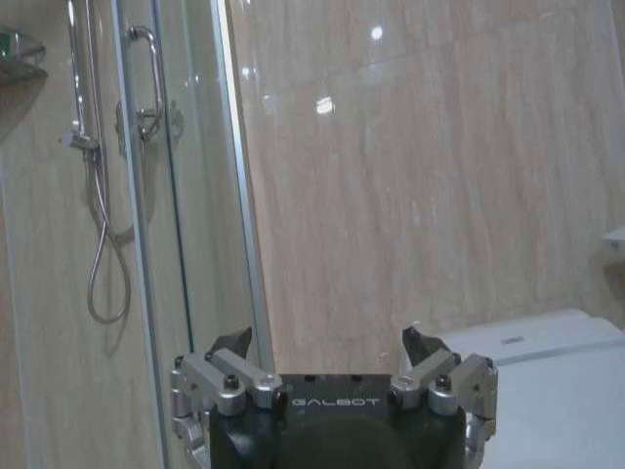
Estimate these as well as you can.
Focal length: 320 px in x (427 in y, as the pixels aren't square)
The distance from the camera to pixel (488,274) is 87 cm.
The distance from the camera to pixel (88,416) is 103 cm.
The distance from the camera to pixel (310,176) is 94 cm.
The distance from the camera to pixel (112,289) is 103 cm.
